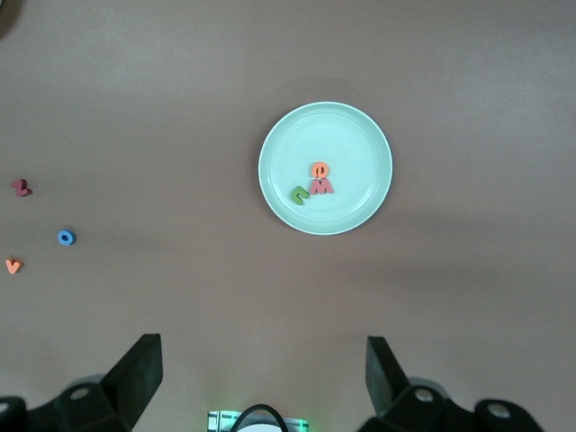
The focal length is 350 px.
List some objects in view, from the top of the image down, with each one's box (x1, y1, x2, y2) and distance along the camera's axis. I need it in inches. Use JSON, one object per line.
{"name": "turquoise plate", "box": [258, 102, 392, 235], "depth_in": 20.8}
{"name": "orange letter", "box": [311, 162, 329, 179], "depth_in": 21.1}
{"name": "blue letter O", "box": [58, 230, 76, 246], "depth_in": 22.7}
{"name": "orange letter", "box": [5, 259, 22, 274], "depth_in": 23.5}

